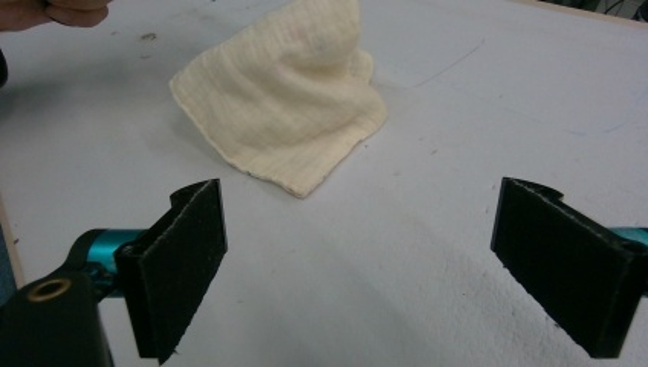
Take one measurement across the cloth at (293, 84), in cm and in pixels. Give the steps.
Actual size ≈ 10.3 cm
Opposite edges: (247, 27), (348, 152)
Size in pixels = √((348 − 247)² + (152 − 27)²) = 161 px
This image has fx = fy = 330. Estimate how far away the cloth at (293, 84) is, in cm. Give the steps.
Distance from the camera = focal length × actual size / size in pixels = 330 × 10.3 / 161 = 21.1 cm
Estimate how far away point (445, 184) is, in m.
0.199
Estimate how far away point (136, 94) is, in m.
0.296
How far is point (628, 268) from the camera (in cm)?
6.1
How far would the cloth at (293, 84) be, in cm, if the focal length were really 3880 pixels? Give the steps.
Distance from the camera = focal length × actual size / size in pixels = 3880 × 10.3 / 161 = 248.2 cm
